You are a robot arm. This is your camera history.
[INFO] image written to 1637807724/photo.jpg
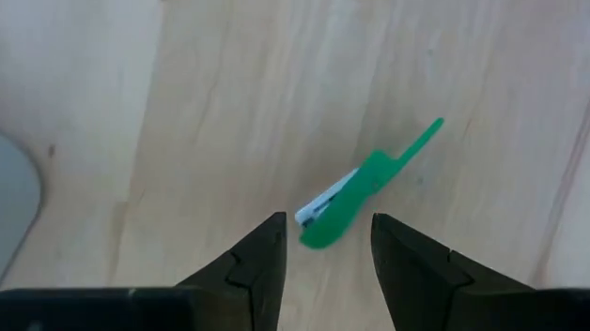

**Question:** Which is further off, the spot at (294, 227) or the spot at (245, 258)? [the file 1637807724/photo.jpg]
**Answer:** spot at (294, 227)

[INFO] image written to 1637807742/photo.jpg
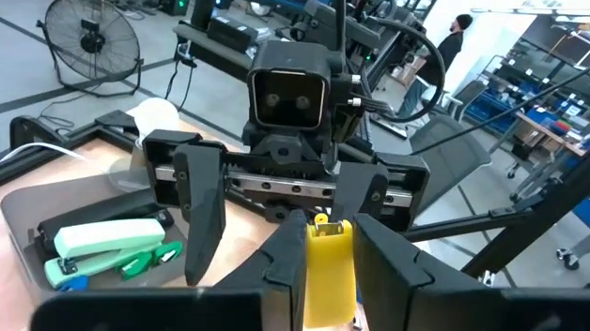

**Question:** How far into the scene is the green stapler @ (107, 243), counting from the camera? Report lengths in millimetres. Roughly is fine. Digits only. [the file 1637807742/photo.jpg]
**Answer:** 336

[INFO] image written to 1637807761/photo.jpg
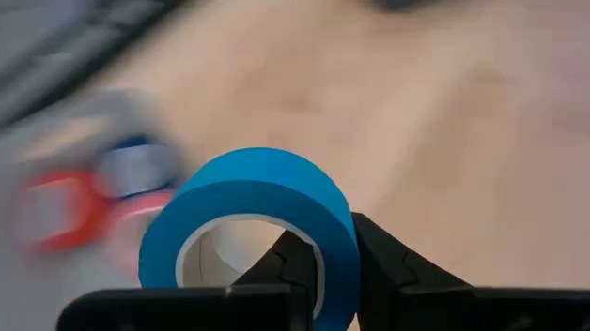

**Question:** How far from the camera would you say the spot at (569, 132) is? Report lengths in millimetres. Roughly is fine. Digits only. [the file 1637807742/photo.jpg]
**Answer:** 3828

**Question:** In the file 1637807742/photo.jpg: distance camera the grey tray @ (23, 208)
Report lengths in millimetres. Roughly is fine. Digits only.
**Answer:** 315

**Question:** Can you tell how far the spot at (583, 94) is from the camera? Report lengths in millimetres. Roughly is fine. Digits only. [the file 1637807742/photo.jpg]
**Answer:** 4297

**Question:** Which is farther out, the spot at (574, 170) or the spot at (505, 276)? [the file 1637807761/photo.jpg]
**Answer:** spot at (574, 170)

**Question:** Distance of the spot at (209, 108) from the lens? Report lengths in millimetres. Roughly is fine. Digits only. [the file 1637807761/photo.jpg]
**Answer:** 311

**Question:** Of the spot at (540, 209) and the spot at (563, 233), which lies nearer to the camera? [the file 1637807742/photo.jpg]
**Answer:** spot at (540, 209)

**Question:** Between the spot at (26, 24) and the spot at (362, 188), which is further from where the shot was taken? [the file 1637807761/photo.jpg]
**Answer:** spot at (26, 24)

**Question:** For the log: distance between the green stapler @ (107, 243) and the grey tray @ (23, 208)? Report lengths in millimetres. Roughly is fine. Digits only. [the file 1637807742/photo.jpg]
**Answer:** 87

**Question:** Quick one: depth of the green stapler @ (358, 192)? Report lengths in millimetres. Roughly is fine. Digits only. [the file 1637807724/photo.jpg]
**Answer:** 126

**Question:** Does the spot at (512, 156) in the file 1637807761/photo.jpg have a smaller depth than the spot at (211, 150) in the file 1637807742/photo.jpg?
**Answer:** Nope.

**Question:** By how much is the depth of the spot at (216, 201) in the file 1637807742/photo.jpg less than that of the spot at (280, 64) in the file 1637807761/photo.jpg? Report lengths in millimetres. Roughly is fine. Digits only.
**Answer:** 162

